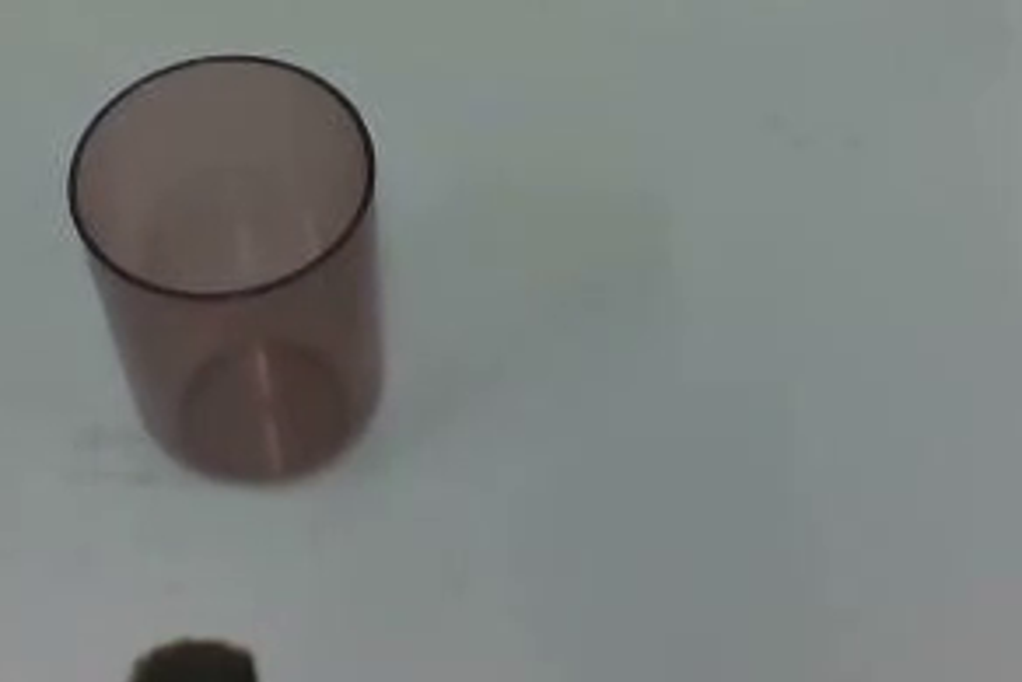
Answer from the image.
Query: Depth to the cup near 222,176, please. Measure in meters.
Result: approx. 0.525 meters
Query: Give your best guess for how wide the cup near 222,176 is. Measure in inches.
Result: approx. 2.5 inches
